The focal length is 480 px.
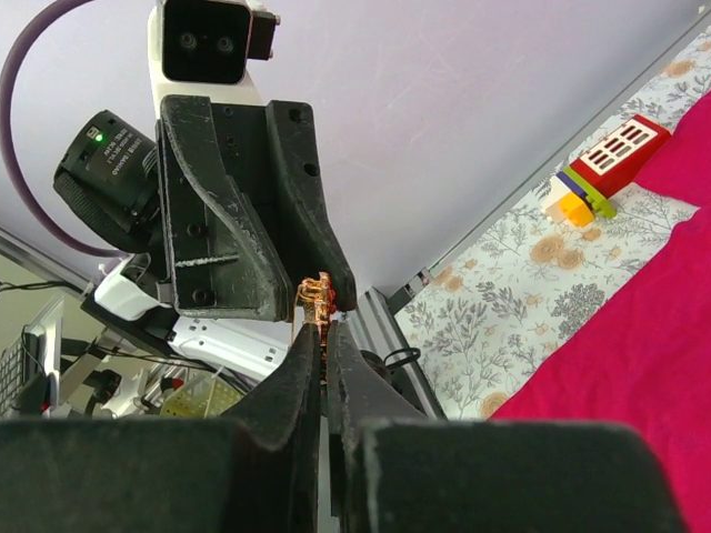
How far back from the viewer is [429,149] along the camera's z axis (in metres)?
0.772

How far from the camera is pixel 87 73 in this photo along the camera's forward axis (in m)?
0.618

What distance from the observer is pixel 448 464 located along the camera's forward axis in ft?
0.105

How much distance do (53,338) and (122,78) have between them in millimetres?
383

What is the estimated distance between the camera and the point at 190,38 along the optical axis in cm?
22.9

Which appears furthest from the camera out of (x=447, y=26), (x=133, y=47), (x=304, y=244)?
(x=447, y=26)

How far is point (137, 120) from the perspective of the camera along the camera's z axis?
2.158 feet

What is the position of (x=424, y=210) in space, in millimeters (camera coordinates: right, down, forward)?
(116, -94, 822)

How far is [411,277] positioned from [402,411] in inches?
31.29

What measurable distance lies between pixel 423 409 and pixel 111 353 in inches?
21.29

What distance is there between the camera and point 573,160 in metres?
0.697

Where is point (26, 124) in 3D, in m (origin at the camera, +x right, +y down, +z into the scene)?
(-0.453, -0.195, 0.631)

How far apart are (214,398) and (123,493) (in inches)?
35.37

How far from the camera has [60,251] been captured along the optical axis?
0.719 m

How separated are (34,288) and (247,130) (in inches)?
26.21

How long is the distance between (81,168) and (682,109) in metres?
0.670

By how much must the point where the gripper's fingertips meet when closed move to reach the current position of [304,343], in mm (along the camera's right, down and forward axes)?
(-3, -1, -29)

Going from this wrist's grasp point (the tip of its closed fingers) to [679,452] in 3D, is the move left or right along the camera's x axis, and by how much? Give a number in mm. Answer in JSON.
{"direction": "right", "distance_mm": 268}

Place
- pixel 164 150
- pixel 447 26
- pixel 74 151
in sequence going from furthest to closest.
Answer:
pixel 447 26 > pixel 74 151 > pixel 164 150

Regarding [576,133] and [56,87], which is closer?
[56,87]

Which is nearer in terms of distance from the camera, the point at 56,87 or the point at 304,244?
the point at 304,244

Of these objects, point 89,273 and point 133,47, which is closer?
point 133,47

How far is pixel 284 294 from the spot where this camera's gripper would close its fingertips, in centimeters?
2.2

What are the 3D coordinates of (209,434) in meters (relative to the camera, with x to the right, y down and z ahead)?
(-0.010, 0.012, 0.032)

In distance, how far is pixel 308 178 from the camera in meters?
0.214

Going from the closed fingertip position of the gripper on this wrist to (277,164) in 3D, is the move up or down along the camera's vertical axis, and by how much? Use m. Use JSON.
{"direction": "up", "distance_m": 0.067}

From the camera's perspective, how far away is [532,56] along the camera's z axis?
73.5 cm
